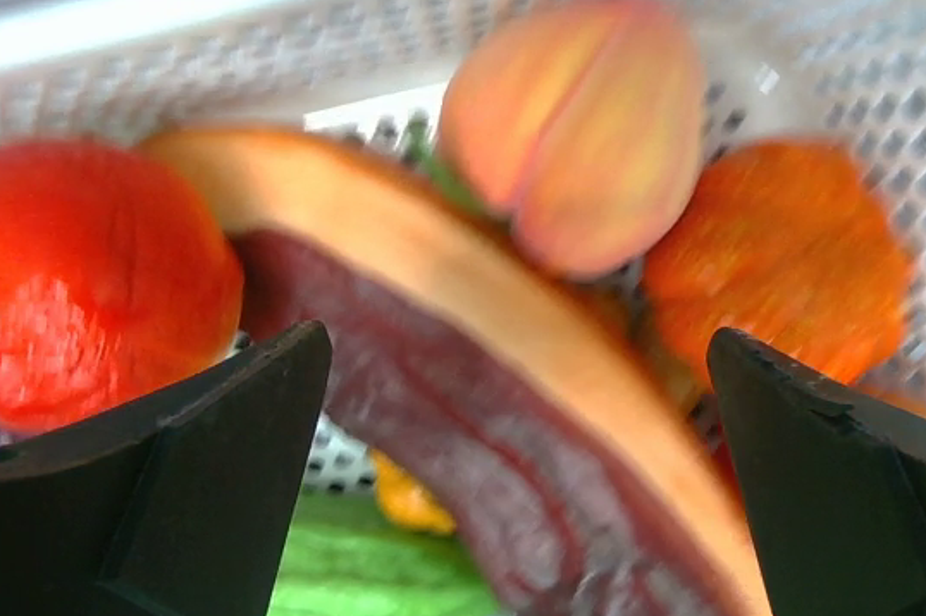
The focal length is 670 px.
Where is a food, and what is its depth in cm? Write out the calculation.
Position in the image: (572, 110)
Edges: (489, 209), (689, 38)
Span in pixels = sqrt((689 - 489)^2 + (209 - 38)^2) = 263 px
True span: about 6.7 cm
Distance from the camera = focal length * true span / span in pixels = 670 * 6.7 / 263 = 17.1 cm
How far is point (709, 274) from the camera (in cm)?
18.1
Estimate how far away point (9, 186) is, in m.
0.151
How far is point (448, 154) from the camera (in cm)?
18.0
